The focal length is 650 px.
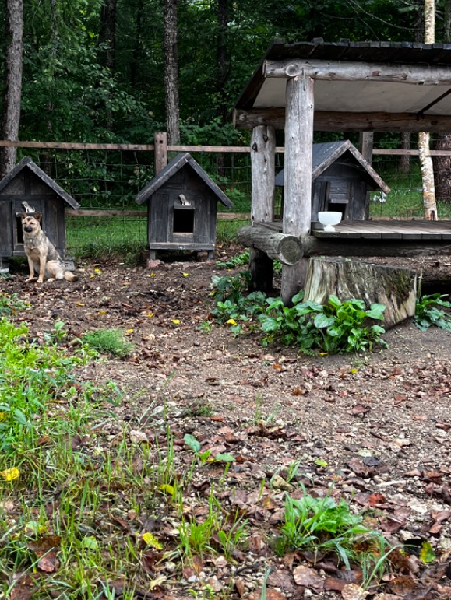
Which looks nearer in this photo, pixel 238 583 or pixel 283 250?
pixel 238 583

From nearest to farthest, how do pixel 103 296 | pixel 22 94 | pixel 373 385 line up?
pixel 373 385
pixel 103 296
pixel 22 94

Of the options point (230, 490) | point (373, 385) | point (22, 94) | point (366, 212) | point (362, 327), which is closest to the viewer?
point (230, 490)

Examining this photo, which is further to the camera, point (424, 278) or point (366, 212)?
point (366, 212)

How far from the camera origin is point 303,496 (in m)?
2.95

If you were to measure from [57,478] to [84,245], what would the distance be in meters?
7.89

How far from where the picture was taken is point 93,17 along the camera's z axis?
60.0 feet

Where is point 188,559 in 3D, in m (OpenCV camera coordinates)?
(-0.14, 1.00, 2.54)

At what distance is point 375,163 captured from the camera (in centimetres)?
1755

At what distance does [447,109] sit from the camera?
26.1 ft

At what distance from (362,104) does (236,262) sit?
2945 millimetres

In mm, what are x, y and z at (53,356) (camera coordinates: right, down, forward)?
(-1174, 387, 4431)

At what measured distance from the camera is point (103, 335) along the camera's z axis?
520 cm

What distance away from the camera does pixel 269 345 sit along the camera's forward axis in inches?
223

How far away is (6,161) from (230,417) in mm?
8615

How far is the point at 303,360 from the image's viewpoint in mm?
5251

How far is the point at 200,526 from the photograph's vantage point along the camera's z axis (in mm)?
2668

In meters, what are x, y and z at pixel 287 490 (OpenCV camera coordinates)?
(0.29, 0.89, 3.08)

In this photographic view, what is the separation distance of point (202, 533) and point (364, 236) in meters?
4.14

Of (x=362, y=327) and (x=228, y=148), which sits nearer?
(x=362, y=327)

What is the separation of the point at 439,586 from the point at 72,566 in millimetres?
1366

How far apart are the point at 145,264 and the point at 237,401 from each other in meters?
5.99

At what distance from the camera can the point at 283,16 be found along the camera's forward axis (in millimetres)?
16920
